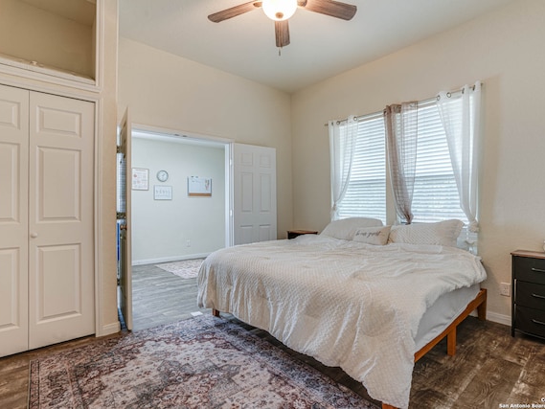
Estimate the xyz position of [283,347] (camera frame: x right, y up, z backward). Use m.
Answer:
(0.09, -1.11, -2.31)

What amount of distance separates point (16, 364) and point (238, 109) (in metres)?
3.64

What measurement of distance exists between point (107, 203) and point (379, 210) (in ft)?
10.1

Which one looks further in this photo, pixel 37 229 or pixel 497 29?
pixel 497 29

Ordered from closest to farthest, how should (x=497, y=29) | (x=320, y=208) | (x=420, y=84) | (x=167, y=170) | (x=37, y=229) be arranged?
(x=37, y=229)
(x=497, y=29)
(x=420, y=84)
(x=320, y=208)
(x=167, y=170)

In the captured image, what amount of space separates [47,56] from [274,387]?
11.0 feet

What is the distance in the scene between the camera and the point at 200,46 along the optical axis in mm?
3538

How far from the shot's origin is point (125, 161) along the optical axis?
8.45 ft

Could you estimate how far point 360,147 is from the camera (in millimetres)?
4002

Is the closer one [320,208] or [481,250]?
[481,250]

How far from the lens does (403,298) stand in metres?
1.57

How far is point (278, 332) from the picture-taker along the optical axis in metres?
2.07

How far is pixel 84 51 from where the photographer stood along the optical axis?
2.93 meters

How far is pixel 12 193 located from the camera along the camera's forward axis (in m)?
2.19

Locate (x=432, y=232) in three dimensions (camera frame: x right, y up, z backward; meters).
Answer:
(1.57, -0.27, -2.90)

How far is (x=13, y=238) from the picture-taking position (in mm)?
2198

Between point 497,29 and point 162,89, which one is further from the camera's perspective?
point 162,89

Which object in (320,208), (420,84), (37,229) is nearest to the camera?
(37,229)

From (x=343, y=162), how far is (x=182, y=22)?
2.55m

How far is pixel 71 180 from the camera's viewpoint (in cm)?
241

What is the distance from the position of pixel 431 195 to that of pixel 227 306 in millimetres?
2488

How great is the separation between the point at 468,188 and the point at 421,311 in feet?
6.46

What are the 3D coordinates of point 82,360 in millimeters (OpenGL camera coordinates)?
(-1339, -1102, -2107)
